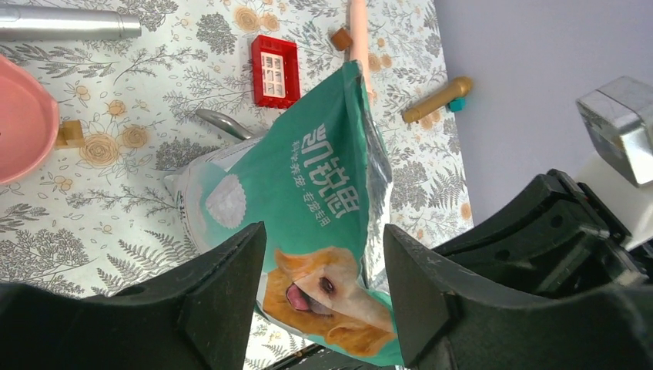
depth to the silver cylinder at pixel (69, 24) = 361 millimetres
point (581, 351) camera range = 38 millimetres
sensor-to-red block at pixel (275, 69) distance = 532 millimetres
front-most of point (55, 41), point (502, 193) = point (55, 41)
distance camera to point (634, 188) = 163 millimetres
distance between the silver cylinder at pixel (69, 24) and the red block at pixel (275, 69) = 263 millimetres
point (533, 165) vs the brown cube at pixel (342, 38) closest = the brown cube at pixel (342, 38)
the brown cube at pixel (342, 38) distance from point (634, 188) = 522 millimetres
